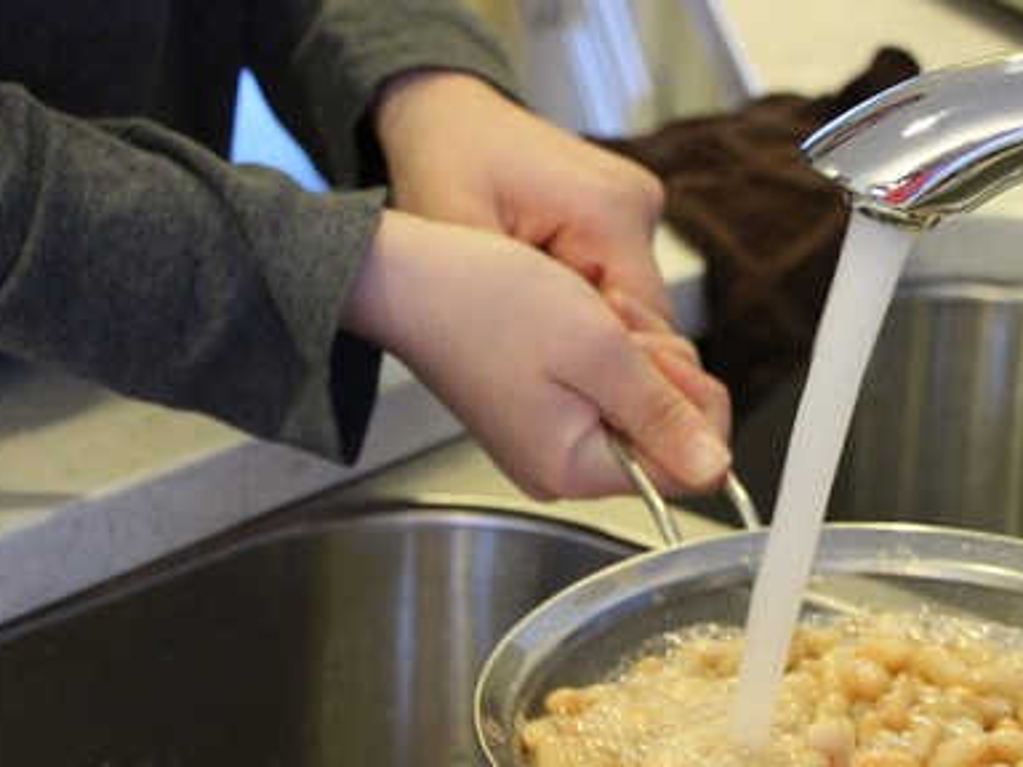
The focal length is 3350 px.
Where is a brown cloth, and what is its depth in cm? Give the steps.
Location: (760, 222)
Opposite edges: (739, 411), (776, 94)
Apparent span = sqrt((776 - 739)^2 + (411 - 94)^2) = 319 px
Actual span: about 11.6 cm
Depth = focal length * actual span / apparent span = 3350 * 11.6 / 319 = 121.8 cm
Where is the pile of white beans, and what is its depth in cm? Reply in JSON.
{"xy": [883, 760], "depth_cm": 85.4}
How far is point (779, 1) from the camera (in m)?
1.55
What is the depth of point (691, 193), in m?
1.24
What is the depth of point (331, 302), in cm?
97.7
